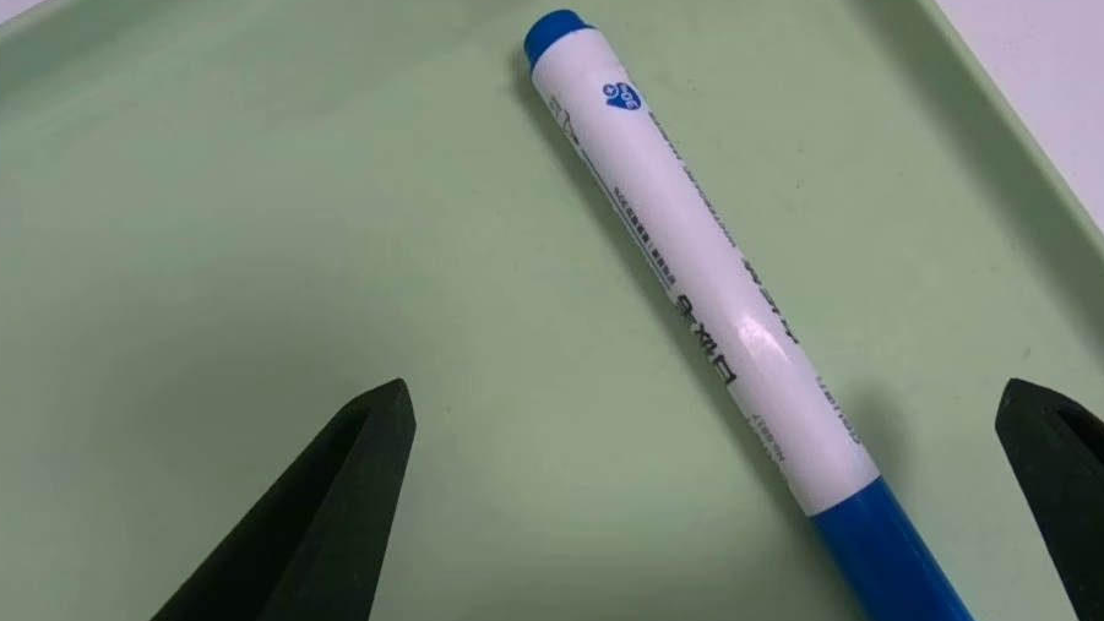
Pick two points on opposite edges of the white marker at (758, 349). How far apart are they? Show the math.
Real size ≈ 1.5 cm
Edge pixels: (719, 374), (790, 330)
Size in the image = √((790 - 719)² + (374 - 330)²) = 84 px
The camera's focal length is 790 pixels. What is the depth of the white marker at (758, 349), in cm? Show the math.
Depth = focal length × real size / size in the image = 790 × 1.5 / 84 = 14.1 cm
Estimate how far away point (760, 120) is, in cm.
16.4
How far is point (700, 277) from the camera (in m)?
0.14
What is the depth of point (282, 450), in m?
0.16
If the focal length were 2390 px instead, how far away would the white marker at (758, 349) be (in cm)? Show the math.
Depth = focal length × real size / size in the image = 2390 × 1.5 / 84 = 42.7 cm
